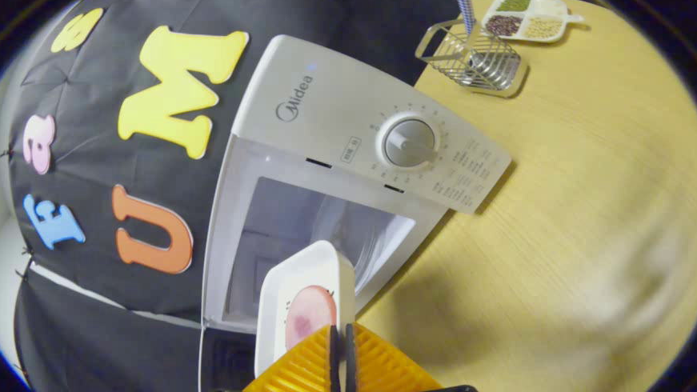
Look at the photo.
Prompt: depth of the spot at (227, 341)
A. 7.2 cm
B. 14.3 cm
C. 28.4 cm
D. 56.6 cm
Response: C. 28.4 cm

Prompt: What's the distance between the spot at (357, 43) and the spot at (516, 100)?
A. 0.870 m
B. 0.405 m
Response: B. 0.405 m

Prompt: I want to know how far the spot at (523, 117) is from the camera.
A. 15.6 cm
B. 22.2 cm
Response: B. 22.2 cm

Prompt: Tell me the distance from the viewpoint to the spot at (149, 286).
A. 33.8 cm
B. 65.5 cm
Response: B. 65.5 cm

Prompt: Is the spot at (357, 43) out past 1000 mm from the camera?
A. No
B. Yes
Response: A. No

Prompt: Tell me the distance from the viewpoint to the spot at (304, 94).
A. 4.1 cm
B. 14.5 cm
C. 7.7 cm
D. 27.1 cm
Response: B. 14.5 cm

